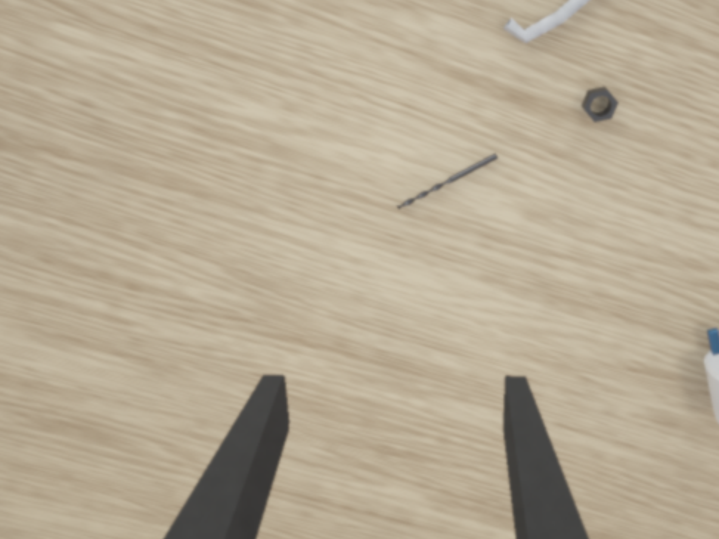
Q: Along the approach direction, how far must the gripper still advance to reach the drill bit located at 451,179 in centimeters? Answer in JSON.
A: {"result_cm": 23.9}
Q: Which gripper-frame move puts the fingers right at the nut located at 606,111 in centimeters? Answer in JSON. Count right and up and forward as positive.
A: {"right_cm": 9.7, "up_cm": 0.1, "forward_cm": 23.7}
Q: Sideways distance, fingertips to the drill bit located at 451,179 in centimeters? Answer in JSON. Count right as positive.
A: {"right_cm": 1.5}
Q: Figure out the distance from the fingertips to the spot at pixel 595,161. Report lengths in centimeters. Answer in JSON.
A: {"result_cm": 26.2}
Q: am i left of the spot at pixel 281,250
Answer in JSON.
A: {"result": false}
Q: How far does the hand have to reach forward to get level with the spot at pixel 281,250 in centimeters? Answer in JSON.
A: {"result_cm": 24.1}
